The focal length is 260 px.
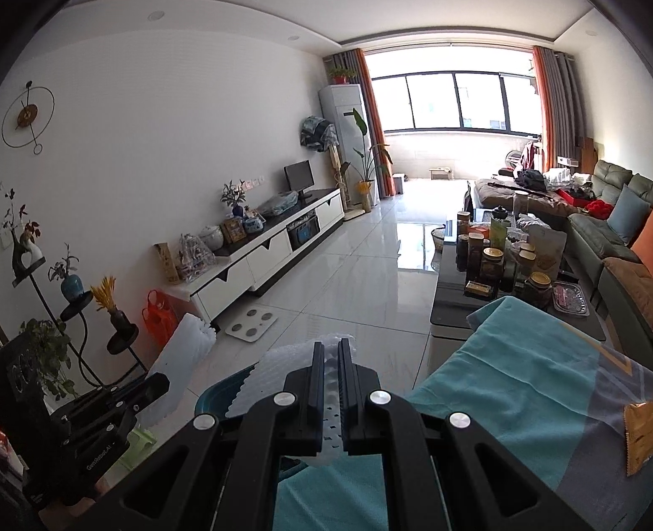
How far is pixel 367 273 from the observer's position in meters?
1.95

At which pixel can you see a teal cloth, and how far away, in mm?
(494,386), 205 mm

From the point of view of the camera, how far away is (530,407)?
166mm

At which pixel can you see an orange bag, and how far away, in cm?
(159, 317), 123.6 cm

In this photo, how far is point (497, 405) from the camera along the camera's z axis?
7.28 inches

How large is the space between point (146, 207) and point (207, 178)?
0.58 meters

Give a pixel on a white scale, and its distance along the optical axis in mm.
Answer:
(251,321), 1624 mm

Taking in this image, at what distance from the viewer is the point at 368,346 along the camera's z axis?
125.8cm

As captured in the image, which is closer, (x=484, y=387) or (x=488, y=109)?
(x=484, y=387)

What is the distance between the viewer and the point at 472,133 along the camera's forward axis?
3715 millimetres

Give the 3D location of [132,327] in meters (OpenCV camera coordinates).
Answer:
(-1.076, 0.318, 1.093)

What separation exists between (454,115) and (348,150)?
2.52 m

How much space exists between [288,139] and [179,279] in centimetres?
197.4

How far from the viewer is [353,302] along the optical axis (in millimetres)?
1641

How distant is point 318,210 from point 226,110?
135.6 centimetres

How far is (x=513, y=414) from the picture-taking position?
6.66 inches

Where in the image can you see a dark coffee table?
(452, 298)

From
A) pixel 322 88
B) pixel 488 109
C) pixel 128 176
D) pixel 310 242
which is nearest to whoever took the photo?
pixel 128 176

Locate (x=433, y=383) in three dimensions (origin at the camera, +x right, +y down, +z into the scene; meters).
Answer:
(0.113, 0.123, 0.234)

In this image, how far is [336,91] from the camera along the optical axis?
9.369ft

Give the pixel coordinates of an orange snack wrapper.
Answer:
[643,432]

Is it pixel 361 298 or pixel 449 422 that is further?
pixel 361 298
